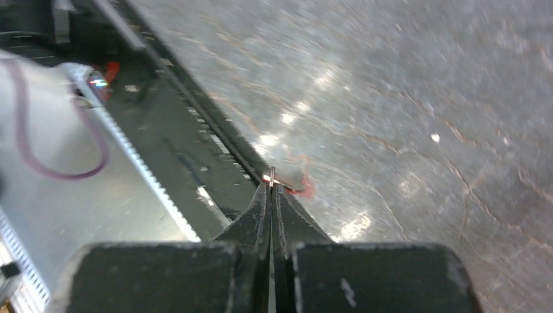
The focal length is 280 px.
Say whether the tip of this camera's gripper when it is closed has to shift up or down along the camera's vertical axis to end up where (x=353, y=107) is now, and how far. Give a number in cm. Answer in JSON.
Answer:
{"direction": "up", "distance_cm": 6.9}

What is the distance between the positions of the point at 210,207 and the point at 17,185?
0.436 metres

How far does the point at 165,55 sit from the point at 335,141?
0.257 meters

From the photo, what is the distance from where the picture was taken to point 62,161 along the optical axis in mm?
472

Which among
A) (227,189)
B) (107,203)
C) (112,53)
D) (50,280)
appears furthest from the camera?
(50,280)

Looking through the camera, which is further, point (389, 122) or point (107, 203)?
point (107, 203)

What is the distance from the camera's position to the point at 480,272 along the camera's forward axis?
10.30 inches

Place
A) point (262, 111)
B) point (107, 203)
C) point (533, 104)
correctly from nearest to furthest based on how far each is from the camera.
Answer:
point (533, 104)
point (262, 111)
point (107, 203)

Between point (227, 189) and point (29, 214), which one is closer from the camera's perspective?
point (227, 189)

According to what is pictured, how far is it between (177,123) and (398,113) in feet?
0.894

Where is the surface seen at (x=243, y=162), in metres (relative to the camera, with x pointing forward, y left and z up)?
(0.347, 0.039, -0.007)

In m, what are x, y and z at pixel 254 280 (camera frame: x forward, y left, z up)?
(0.047, 0.003, -0.021)

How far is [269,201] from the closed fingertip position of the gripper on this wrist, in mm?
33

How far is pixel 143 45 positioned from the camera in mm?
389

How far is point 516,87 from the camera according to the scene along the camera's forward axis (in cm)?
24.1

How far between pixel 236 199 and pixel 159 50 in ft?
0.751

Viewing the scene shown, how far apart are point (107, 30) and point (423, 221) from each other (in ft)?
1.511

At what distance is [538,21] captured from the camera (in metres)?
0.232

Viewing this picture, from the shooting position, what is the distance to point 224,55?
345 mm

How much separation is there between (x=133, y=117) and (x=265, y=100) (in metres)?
0.207

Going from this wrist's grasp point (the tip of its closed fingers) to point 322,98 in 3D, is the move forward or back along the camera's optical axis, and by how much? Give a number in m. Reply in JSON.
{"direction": "forward", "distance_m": 0.155}

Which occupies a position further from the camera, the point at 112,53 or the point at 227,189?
the point at 112,53

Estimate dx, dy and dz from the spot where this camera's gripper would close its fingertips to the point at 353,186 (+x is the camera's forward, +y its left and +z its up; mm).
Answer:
(150, -85, -14)

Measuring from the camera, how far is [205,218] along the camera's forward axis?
1.212 ft

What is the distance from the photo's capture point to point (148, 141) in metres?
0.395

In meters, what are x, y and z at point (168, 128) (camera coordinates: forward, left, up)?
(0.382, 0.145, 0.040)

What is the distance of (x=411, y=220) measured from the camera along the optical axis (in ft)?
0.920
